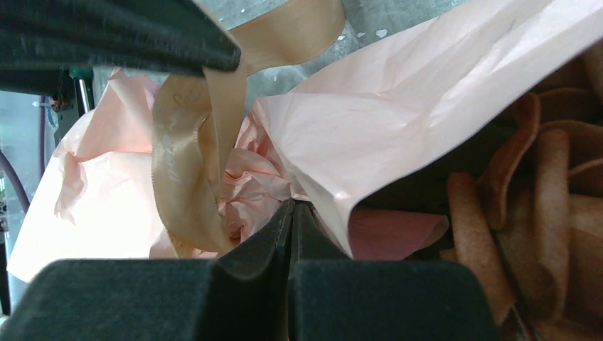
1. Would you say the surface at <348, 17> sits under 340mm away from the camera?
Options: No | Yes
Yes
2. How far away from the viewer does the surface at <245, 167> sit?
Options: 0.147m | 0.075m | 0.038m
0.147m
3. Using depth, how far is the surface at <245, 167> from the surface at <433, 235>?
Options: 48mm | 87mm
87mm
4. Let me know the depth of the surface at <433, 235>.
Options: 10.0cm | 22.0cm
10.0cm
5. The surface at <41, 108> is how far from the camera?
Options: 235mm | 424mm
424mm
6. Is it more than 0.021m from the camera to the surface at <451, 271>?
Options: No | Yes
Yes
